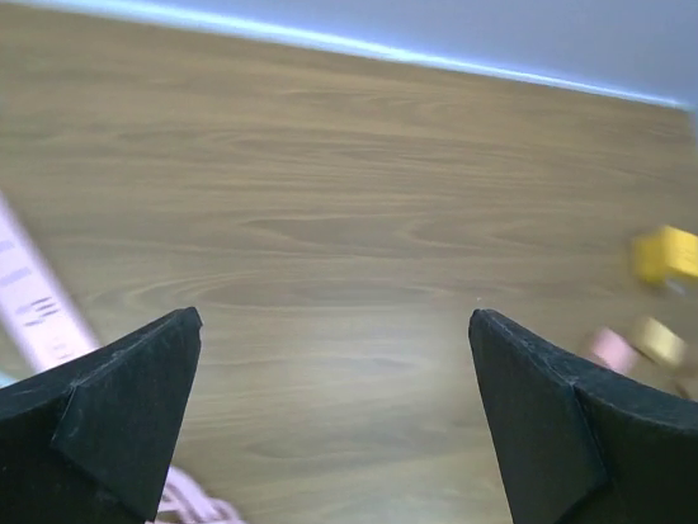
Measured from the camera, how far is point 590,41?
670 millimetres

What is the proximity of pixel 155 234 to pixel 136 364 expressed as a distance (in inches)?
16.05

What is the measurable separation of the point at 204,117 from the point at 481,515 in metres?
0.518

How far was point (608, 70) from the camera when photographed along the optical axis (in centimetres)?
73.9

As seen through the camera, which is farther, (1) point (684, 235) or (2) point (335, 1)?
(1) point (684, 235)

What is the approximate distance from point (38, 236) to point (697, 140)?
97.3cm

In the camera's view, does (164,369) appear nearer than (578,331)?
Yes

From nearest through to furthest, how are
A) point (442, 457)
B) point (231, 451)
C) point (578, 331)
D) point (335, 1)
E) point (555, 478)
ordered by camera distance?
point (555, 478), point (231, 451), point (442, 457), point (335, 1), point (578, 331)

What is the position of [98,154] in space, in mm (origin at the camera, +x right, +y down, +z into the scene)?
(-248, -107, 492)

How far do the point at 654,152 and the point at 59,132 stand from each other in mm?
830

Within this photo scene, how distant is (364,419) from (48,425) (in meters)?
0.451

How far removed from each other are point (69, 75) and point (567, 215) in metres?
0.626

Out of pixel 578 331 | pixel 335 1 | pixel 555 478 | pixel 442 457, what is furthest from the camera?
pixel 578 331

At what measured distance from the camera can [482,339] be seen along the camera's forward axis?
0.140 metres

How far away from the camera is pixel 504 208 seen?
0.645m

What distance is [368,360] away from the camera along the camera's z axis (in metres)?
0.523

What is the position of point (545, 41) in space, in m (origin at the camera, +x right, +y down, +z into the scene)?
(0.264, -0.297, 0.662)

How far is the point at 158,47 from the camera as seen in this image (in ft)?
1.798

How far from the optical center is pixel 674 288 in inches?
27.91

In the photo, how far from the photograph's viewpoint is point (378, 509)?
48.3 cm

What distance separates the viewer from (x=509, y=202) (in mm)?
651

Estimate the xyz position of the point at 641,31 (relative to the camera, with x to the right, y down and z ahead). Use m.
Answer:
(0.392, -0.310, 0.656)
